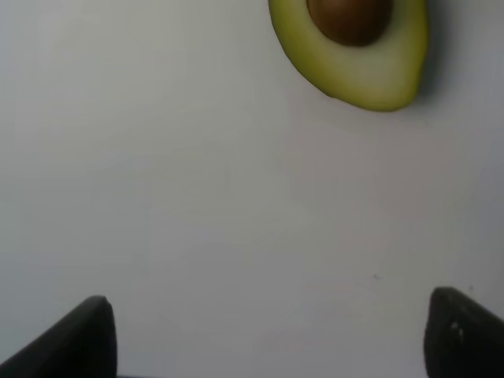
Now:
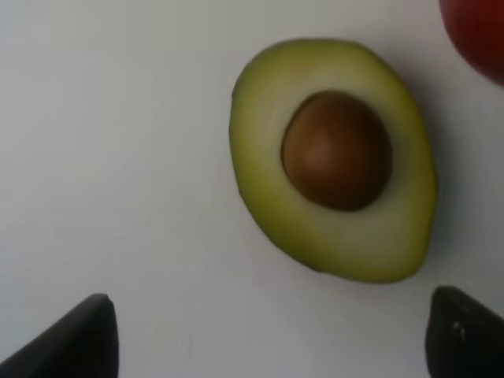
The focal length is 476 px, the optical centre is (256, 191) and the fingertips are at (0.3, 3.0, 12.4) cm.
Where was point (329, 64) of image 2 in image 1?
out of view
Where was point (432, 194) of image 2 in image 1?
[424, 39]
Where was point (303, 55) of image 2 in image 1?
out of view
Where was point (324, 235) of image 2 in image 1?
[336, 67]
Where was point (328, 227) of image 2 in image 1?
[340, 61]
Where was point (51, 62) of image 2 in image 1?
out of view
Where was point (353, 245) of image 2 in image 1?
[359, 77]
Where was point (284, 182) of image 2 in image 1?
[307, 18]
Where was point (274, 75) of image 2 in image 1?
out of view
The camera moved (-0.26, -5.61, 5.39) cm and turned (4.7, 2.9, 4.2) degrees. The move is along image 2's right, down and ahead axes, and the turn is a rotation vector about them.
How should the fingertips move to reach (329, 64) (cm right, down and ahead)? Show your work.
Same point in image 1: out of view, so can't triangulate
Estimated depth ≈ 16.4 cm
Right of the camera = (x - centre x) · depth / focal length = (329 - 256) · 16.4 / 476 = 2.5 cm
Down from the camera = (y - centre y) · depth / focal length = (64 - 191) · 16.4 / 476 = -4.4 cm
Offset = (right, down, depth) - fingertips = (2.5, -4.4, 16.4) - (0.3, 3.0, 12.4) = (2.2, -7.4, 4.0) cm
Between the fingers? no
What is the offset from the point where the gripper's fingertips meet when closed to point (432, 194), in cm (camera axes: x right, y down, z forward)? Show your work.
Same point in image 1: (424, 39)
Lens distortion: small
Corrected for the turn = (424, 39) rotated by (-4.7, -2.9, -4.2) degrees = (384, 73)
Disparity in y = 73 - 194 = -121 px
Pixels from centre = 73 - 191 = -118 px
Depth = (focal length · move down - pixels from centre · move ahead) / disparity = (476 · (-5.61) - (-118) · 5.39) / (-121) = (-2670.36 - (-636.02)) / (-121) = -2034.34 / (-121) = 16.8 cm
Right of the camera = (x - centre x) · depth / focal length = (432 - 256) · 16.8 / 476 = 6.2 cm
Down from the camera = (y - centre y) · depth / focal length = (194 - 191) · 16.8 / 476 = 0.1 cm
Offset = (right, down, depth) - fingertips = (6.2, 0.1, 16.8) - (0.3, 3.0, 12.4) = (5.9, -2.9, 4.4) cm
Between the fingers? no
